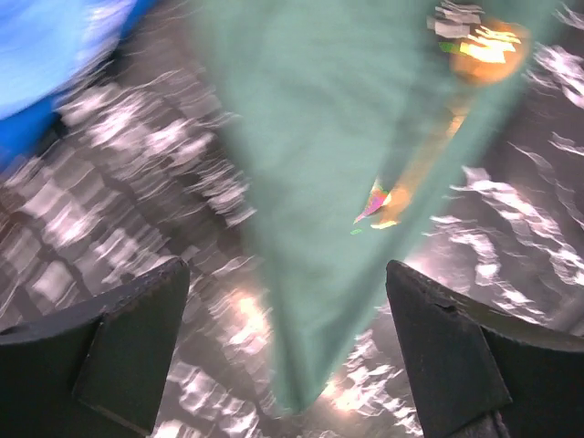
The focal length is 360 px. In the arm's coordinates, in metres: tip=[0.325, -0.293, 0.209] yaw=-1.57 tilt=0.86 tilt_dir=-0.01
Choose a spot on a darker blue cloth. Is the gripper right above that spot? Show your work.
Darker blue cloth: pixel (23, 128)
Where the gripper would land: (287, 240)
Error right in the image ≈ -0.235 m
Error up in the image ≈ 0.097 m
Image right, in the arm's axes = (cos(yaw), sin(yaw)) = (cos(-1.57), sin(-1.57)) = (0.001, -1.000)
Image up, in the arm's axes = (-sin(yaw), cos(yaw)) = (1.000, 0.001)
Move = error right · image right + error up · image up = -0.235 · (0.001, -1.000) + 0.097 · (1.000, 0.001) = (0.097, 0.235) m
Target = tip + move = (0.325, -0.293) + (0.097, 0.235) = (0.422, -0.058) m
Length of the move = √(0.097² + 0.235²) = 0.254 m
Lined up (within 0.02 m)? 0.254 ≥ 0.02, so no
